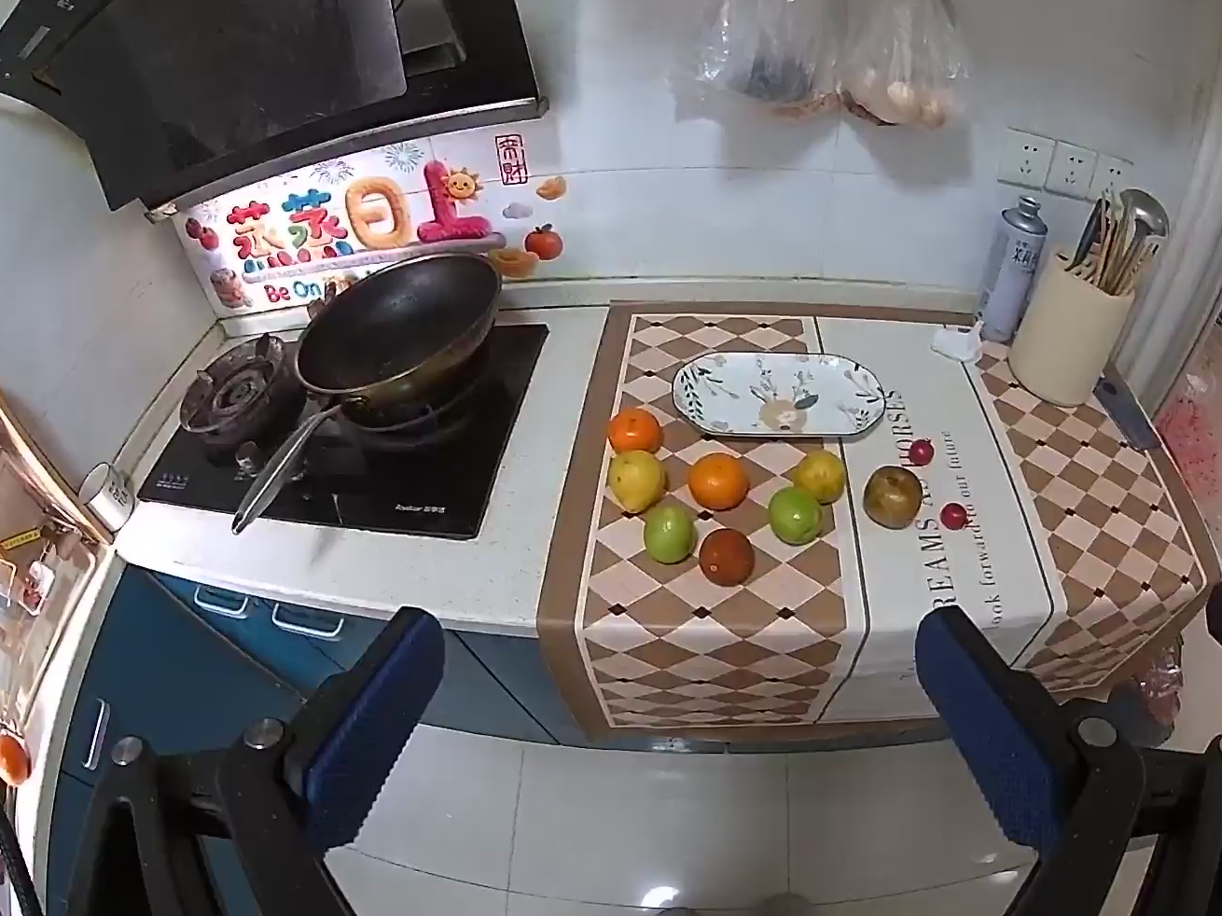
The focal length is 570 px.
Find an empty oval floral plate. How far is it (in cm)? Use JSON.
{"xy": [779, 392], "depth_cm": 75.3}
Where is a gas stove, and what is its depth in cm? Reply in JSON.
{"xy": [339, 452], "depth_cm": 70.7}
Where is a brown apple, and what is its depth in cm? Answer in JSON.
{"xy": [893, 496], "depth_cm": 57.9}
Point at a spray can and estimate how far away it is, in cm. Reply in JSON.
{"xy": [1015, 270], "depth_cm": 74.0}
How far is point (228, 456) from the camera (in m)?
0.711
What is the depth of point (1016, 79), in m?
0.589
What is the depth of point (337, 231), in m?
0.823
